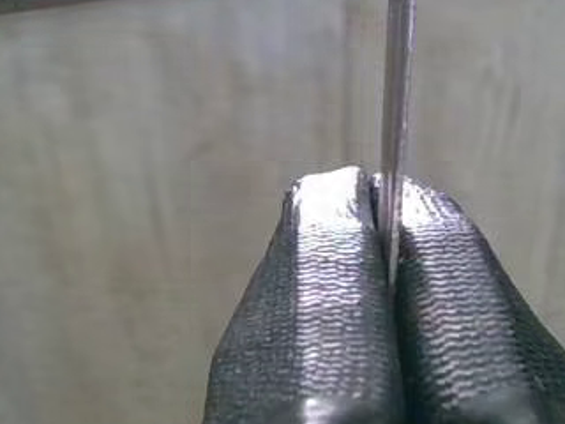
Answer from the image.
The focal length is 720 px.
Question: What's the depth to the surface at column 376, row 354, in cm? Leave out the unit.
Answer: 6.2

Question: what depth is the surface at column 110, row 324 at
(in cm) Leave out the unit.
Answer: 71.3

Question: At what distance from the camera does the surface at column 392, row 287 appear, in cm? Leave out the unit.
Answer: 7.4

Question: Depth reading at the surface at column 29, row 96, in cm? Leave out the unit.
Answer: 54.9

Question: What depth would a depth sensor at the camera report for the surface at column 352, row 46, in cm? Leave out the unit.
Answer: 59.0

